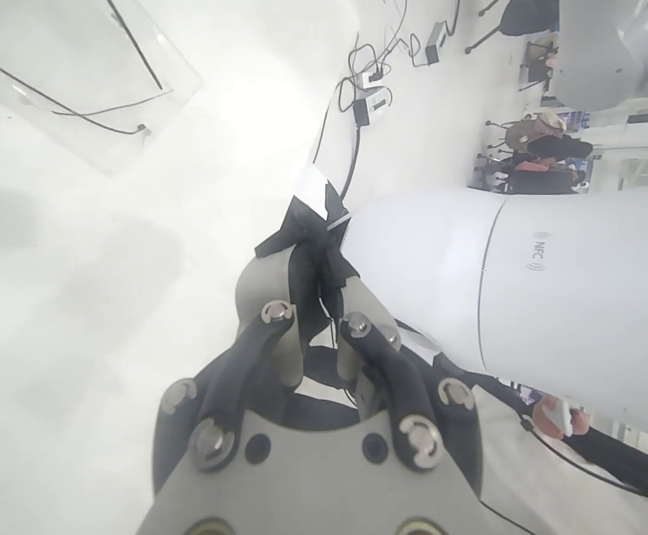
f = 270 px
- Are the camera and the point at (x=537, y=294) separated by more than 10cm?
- Yep.
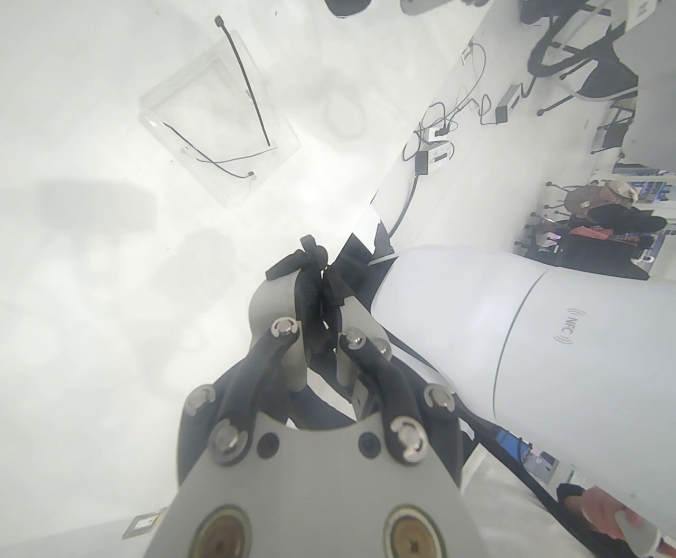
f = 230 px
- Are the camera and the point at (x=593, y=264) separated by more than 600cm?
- Nope.
